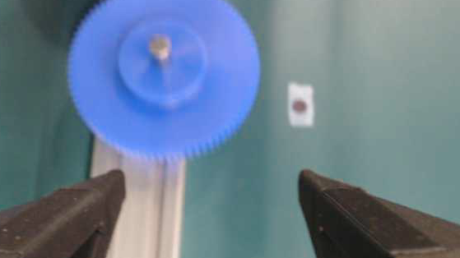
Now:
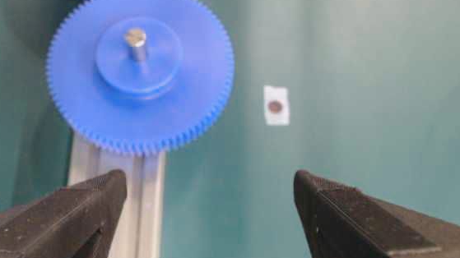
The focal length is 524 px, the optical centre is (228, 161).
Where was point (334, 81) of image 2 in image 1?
[361, 81]
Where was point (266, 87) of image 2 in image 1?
[290, 85]
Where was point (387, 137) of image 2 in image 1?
[413, 141]
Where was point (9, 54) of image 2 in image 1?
[29, 48]
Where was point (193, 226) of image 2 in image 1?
[215, 230]
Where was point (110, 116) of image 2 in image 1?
[133, 123]
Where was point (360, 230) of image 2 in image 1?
on the gripper
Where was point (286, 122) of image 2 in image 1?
[311, 123]
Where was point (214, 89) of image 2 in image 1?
[238, 95]
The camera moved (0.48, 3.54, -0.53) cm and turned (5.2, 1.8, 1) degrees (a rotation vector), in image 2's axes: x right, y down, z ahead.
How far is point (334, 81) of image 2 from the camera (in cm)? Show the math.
Same point in image 1: (361, 81)
Lens distortion: small
With the camera's turn undone = (361, 81) rotated by (-5.2, -1.8, -1) degrees = (341, 127)
Parallax in y = 127 − 81 = 46 px
Pixels from centre = 127 − 161 = -34 px
Depth = (focal length × move down − pixels from centre × move ahead) / parallax = (524 × 3.54 − (-34) × (-0.53)) / 46 = (1854.96 − 18.02) / 46 = 1836.94 / 46 = 39.9 cm
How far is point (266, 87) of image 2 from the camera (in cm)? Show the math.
Same point in image 1: (290, 85)
Lens distortion: small
With the camera's turn undone = (290, 85) rotated by (-5.2, -1.8, -1) degrees = (272, 132)
Parallax in y = 132 − 87 = 45 px
Pixels from centre = 132 − 161 = -29 px
Depth = (focal length × move down − pixels from centre × move ahead) / parallax = (524 × 3.54 − (-29) × (-0.53)) / 45 = (1854.96 − 15.37) / 45 = 1839.59 / 45 = 40.9 cm
